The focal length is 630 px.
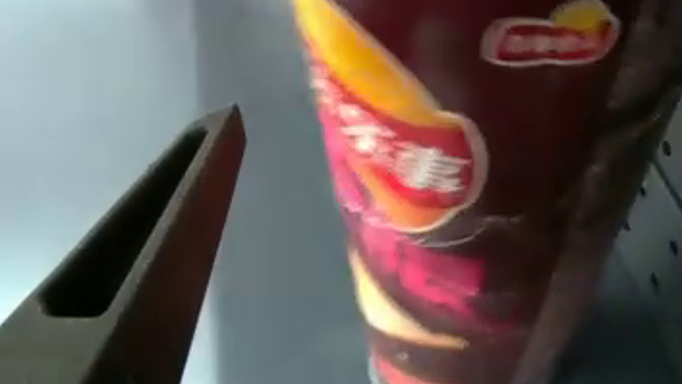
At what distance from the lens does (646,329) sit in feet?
0.800

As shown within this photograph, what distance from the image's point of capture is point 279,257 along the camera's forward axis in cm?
28.9

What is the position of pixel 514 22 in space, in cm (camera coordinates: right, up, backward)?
(2.0, 2.0, -7.2)

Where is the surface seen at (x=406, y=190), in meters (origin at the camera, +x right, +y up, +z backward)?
(0.011, 0.000, -0.107)

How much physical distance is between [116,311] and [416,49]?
49 mm

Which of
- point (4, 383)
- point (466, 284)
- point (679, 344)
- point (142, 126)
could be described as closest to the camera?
point (4, 383)

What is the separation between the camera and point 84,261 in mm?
91

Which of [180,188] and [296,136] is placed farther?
[296,136]

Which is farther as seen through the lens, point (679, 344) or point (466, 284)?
point (679, 344)

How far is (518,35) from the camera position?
0.073m

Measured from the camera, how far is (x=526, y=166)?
9.7 centimetres

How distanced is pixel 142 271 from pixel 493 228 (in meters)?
0.057

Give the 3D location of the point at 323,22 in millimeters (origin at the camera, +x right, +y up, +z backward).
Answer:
(-2, 24, -89)

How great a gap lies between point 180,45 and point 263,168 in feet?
0.347

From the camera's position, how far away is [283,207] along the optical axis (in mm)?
303

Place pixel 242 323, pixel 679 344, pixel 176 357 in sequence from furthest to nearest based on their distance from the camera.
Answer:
1. pixel 242 323
2. pixel 679 344
3. pixel 176 357

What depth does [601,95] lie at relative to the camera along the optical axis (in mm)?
83

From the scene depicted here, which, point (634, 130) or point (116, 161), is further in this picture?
point (116, 161)

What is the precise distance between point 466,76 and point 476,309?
0.071 m

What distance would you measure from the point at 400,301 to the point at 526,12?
0.295 feet

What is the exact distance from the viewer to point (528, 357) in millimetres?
165

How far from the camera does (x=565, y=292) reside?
0.455 feet

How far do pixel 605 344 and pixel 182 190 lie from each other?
0.203m
